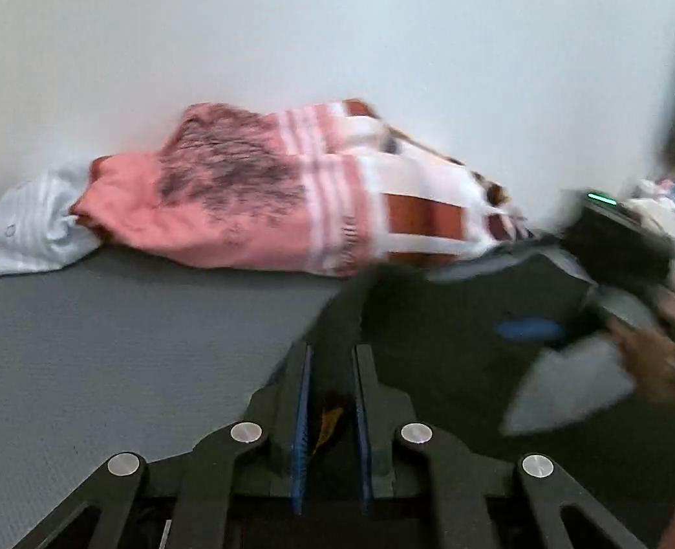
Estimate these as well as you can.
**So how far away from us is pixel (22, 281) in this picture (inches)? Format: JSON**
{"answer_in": 13.6}

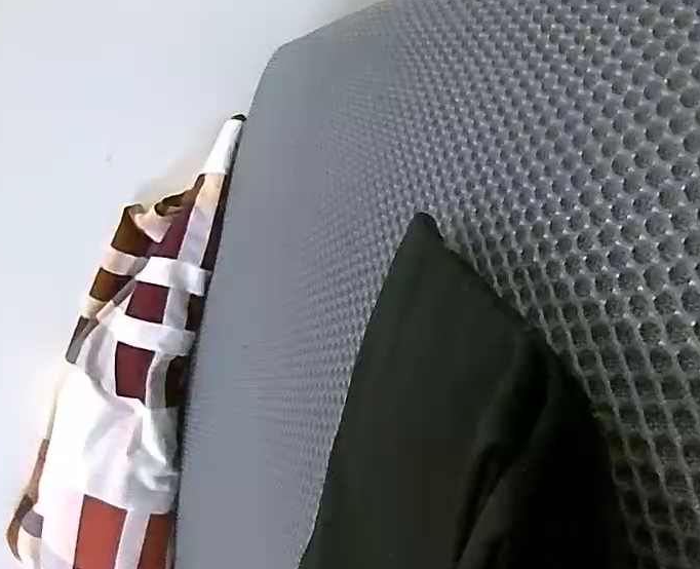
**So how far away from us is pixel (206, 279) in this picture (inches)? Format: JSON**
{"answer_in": 22.8}

